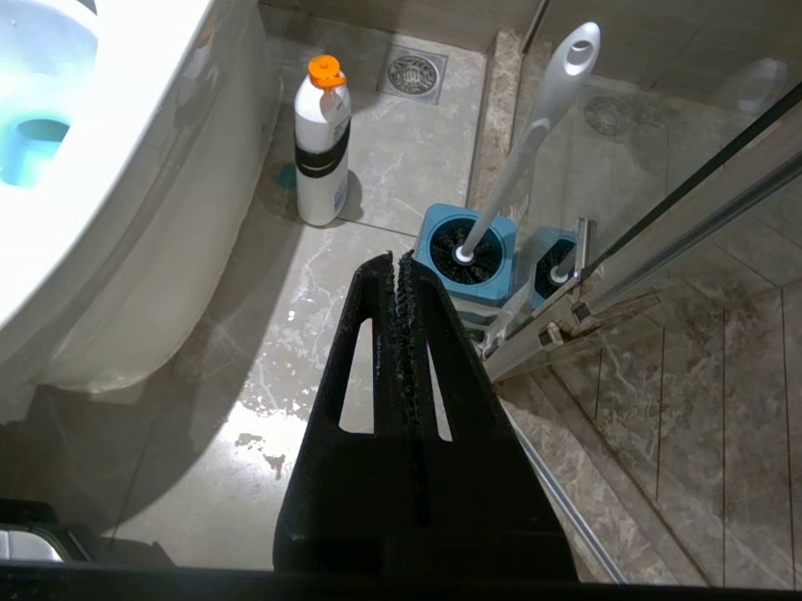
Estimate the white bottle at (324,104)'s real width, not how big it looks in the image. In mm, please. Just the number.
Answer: 56
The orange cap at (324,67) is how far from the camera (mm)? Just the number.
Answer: 499
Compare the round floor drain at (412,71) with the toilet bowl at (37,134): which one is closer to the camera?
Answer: toilet bowl
